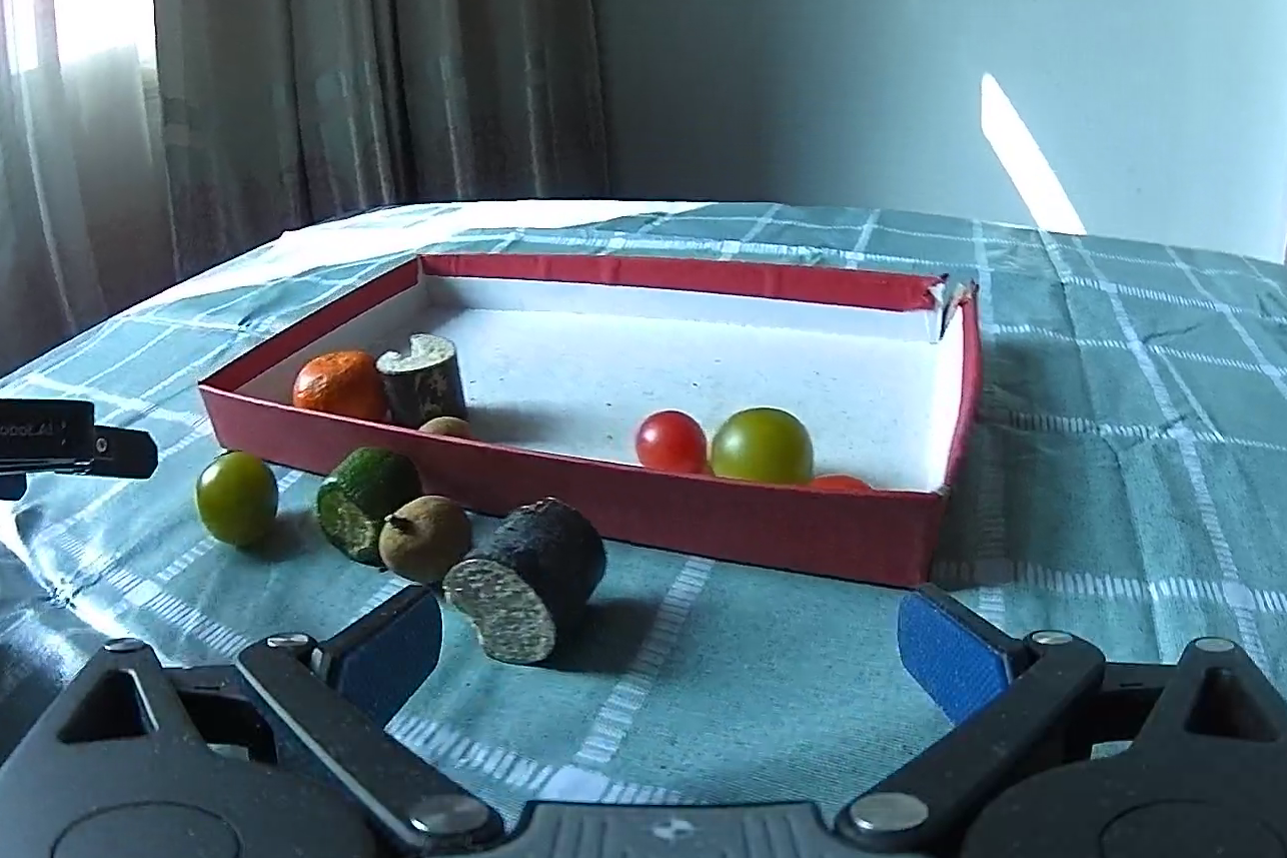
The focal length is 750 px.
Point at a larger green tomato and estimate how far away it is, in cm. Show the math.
Location: (765, 446)
Edges: (712, 446), (812, 446)
Apparent size = 812 - 712 = 100 px
Real size ≈ 3.3 cm
Distance = focal length × real size / apparent size = 750 × 3.3 / 100 = 24.8 cm
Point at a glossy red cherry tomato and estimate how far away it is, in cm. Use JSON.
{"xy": [670, 441], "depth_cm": 26.2}
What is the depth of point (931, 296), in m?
0.352
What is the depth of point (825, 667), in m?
0.189
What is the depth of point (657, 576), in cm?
22.6
